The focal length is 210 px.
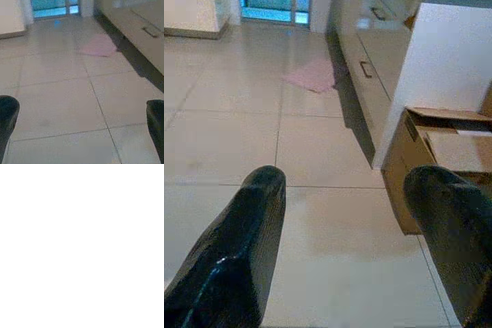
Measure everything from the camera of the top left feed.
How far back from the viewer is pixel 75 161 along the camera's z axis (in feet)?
3.037

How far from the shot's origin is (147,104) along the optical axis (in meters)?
0.114

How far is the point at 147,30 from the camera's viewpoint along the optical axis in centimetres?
142.1

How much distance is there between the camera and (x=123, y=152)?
963 mm

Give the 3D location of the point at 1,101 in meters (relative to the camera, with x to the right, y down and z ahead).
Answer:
(-0.036, 0.009, 0.091)

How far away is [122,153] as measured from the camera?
0.955m

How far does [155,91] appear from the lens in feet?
4.330

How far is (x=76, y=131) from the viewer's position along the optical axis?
107.3 cm

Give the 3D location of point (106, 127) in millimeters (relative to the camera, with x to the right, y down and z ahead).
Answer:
(126, 236, 1087)

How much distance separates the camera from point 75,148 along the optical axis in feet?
3.234

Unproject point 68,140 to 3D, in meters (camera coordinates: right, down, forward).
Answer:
(-0.068, 0.288, 1.029)

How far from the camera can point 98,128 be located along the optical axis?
3.546 ft
